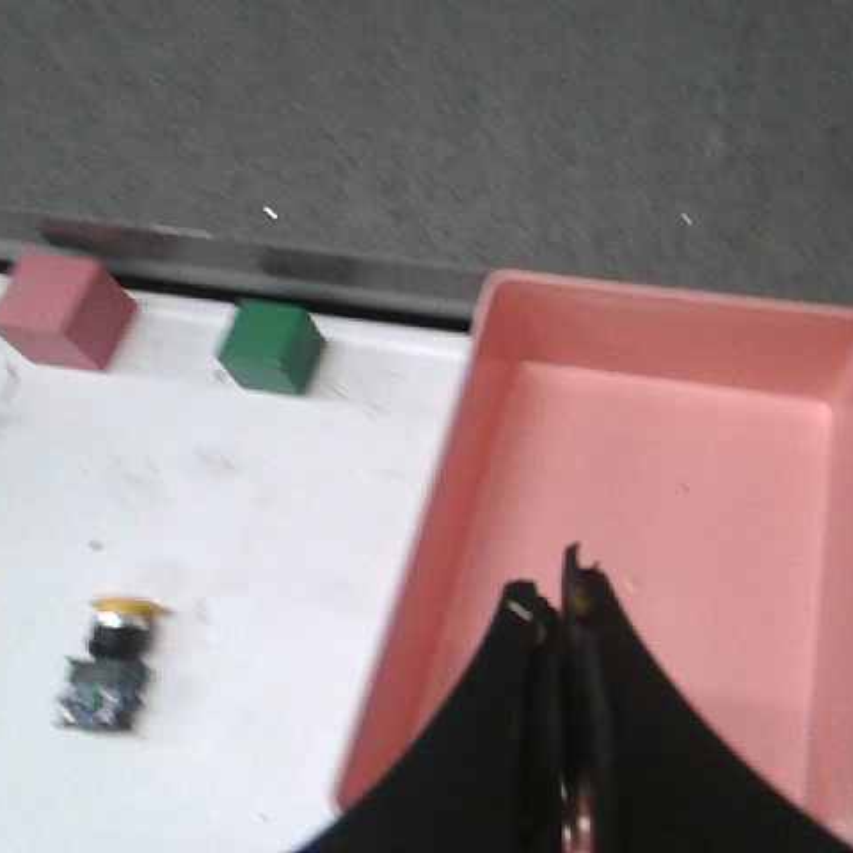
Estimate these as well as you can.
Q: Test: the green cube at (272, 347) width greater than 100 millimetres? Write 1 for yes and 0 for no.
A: 0
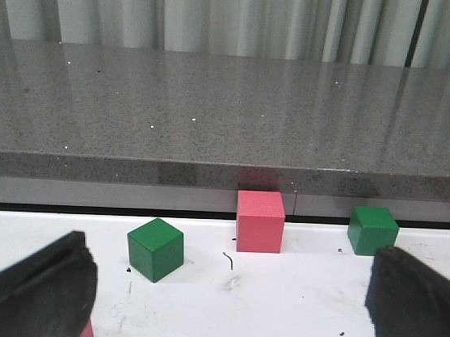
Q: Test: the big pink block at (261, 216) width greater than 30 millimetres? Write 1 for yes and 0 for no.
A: 1
